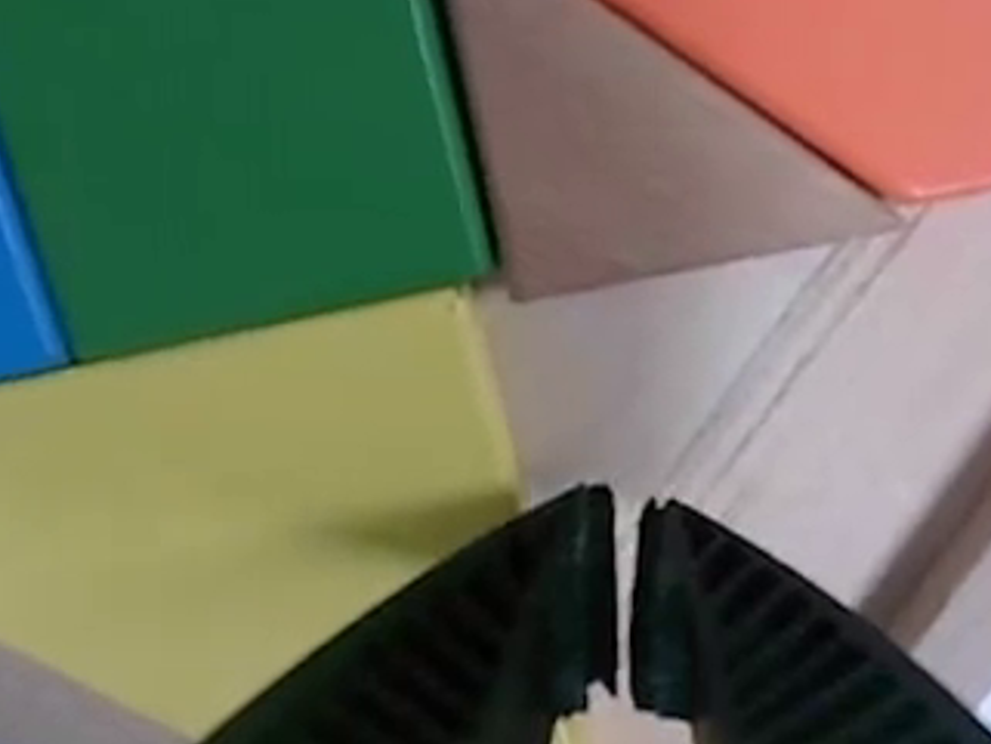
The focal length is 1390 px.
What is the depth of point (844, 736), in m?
0.098
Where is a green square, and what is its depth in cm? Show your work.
Location: (211, 57)
Endpoints: (3, 145), (440, 48)
Span in the image = √((440 - 3)² + (145 - 48)²) = 448 px
True span ≈ 3.6 cm
Distance = focal length · true span / span in the image = 1390 · 3.6 / 448 = 11.2 cm
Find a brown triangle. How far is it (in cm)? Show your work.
Location: (631, 171)
Endpoints: (506, 278), (666, 51)
Span in the image = √((666 - 506)² + (278 - 51)²) = 278 px
True span ≈ 2.4 cm
Distance = focal length · true span / span in the image = 1390 · 2.4 / 278 = 12.0 cm
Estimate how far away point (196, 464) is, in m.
0.124
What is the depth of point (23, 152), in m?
0.114
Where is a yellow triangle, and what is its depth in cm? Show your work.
Location: (171, 520)
Endpoints: (69, 373), (145, 713)
Span in the image = √((145 - 69)² + (713 - 373)²) = 348 px
True span ≈ 3.3 cm
Distance = focal length · true span / span in the image = 1390 · 3.3 / 348 = 13.2 cm
